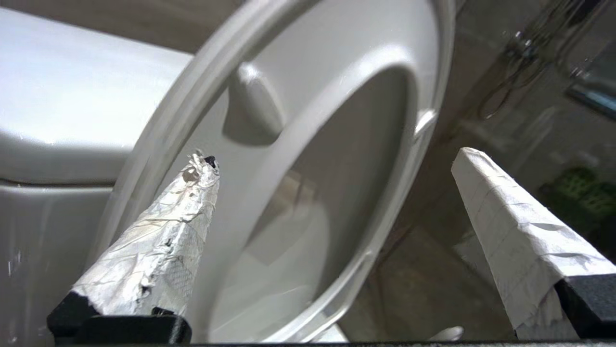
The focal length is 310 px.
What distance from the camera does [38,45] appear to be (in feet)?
0.75

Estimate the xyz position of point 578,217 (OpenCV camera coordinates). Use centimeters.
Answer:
(112.3, 15.7, 129.1)

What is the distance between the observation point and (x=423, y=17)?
0.22 metres

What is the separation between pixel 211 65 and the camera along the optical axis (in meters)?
0.14

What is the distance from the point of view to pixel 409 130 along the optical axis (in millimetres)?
316

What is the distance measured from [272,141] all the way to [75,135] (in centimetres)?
10.7

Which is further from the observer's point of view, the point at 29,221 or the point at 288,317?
the point at 288,317

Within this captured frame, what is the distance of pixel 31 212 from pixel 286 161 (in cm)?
14.0

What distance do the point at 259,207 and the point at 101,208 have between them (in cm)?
9.4

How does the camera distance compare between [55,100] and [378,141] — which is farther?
[378,141]

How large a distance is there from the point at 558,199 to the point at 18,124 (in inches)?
66.26

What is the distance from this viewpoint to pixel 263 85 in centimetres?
15.8

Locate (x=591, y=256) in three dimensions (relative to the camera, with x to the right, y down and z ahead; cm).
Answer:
(7.0, 1.9, 7.6)

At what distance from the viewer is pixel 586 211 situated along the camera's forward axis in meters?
1.27

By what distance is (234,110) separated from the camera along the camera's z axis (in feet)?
0.53

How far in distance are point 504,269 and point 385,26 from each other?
162 millimetres

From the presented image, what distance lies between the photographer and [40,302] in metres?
0.20

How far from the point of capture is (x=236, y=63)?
0.14 meters

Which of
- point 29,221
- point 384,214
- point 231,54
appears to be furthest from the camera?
point 384,214

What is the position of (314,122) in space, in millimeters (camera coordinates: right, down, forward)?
(3, -35, 190)

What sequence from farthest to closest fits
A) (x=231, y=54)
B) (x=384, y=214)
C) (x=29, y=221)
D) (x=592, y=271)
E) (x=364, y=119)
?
1. (x=384, y=214)
2. (x=364, y=119)
3. (x=29, y=221)
4. (x=231, y=54)
5. (x=592, y=271)

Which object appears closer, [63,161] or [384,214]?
[63,161]

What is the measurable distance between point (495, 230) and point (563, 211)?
5.196 ft
